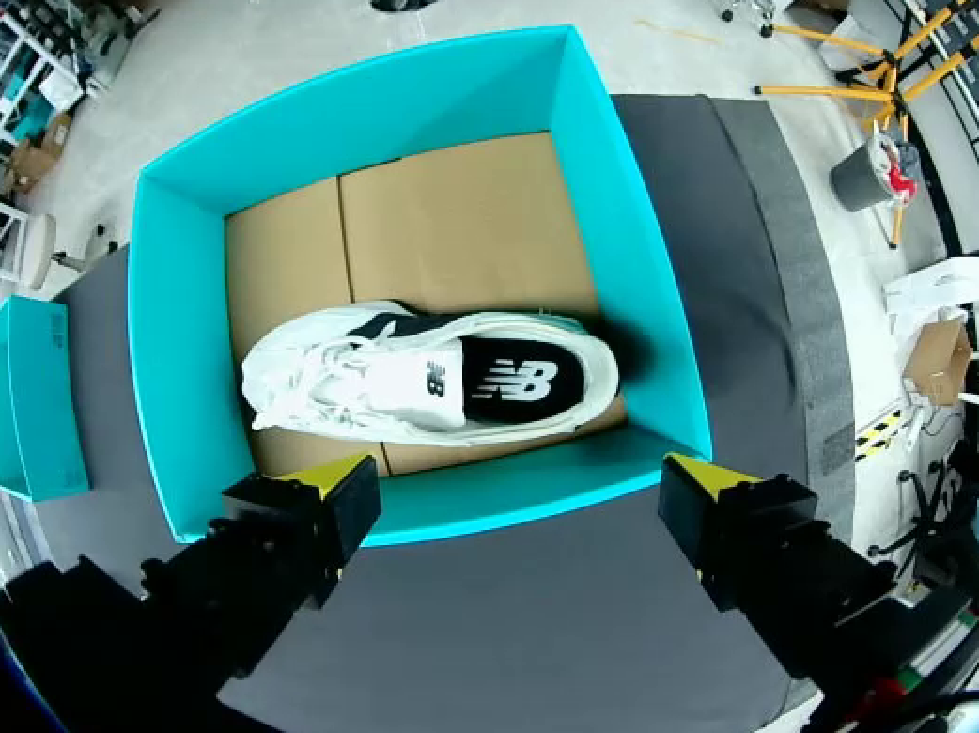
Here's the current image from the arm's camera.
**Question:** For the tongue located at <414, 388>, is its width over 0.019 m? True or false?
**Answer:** True

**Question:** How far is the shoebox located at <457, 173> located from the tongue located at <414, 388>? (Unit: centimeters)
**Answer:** roughly 20.7 cm

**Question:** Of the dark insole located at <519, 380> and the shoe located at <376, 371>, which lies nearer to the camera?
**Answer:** The shoe is nearer.

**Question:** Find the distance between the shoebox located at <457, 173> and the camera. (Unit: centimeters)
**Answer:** Looks like 34.2 cm.

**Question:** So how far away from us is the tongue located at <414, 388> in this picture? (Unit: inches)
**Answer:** It's roughly 9.0 in from the lens.

